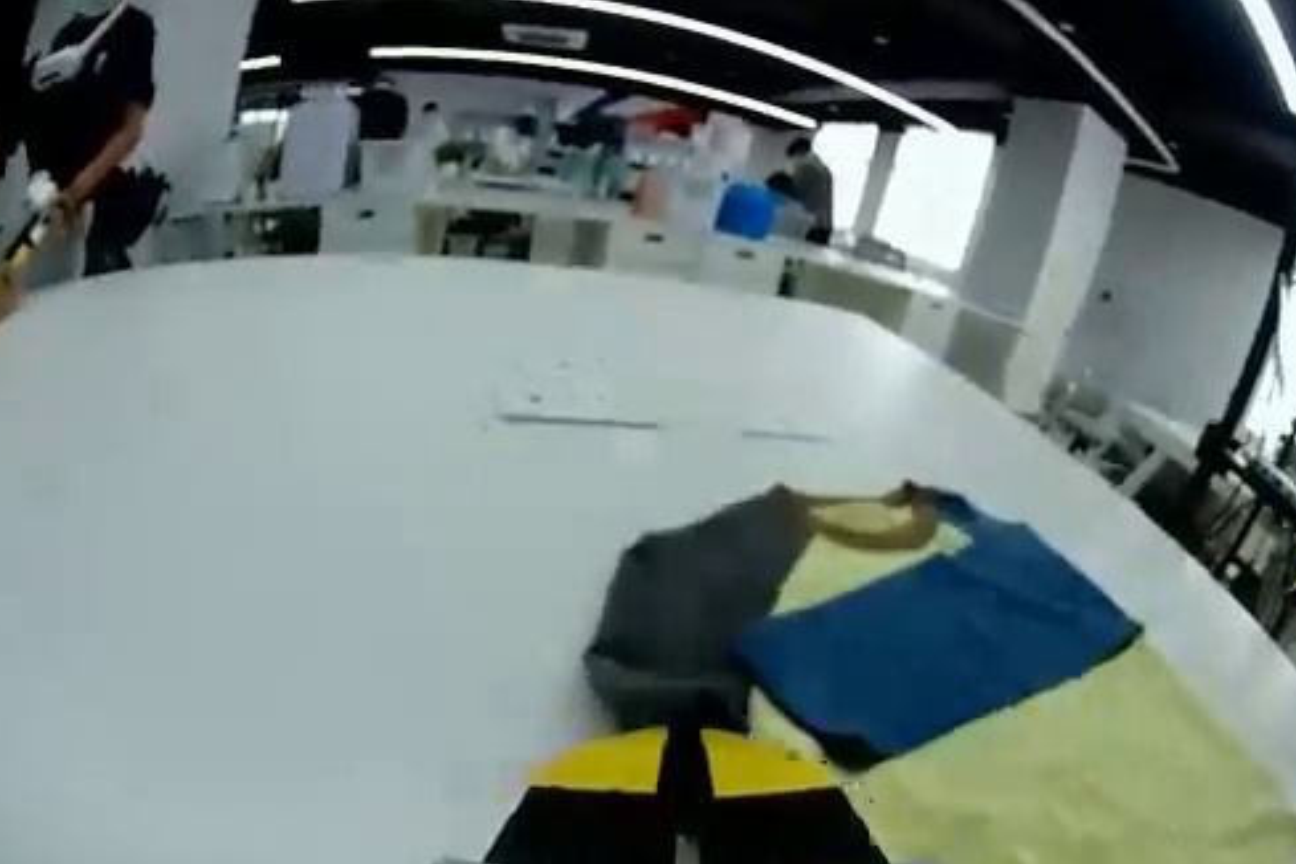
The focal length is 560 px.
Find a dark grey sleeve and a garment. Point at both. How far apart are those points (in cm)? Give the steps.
Dark grey sleeve: at (690, 587), depth ≈ 27.1 cm
Garment: at (1095, 804), depth ≈ 18.2 cm
Gap in the image plane ≈ 21.7 cm
Depth gap = 27.1 - 18.2 = 8.9 cm
Total distance = √(gap in the image plane² + depth gap²) = √(21.7² + 8.9²) = 23.5 cm
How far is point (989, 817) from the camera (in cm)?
17.7
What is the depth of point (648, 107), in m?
5.33
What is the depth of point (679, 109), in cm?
531.9
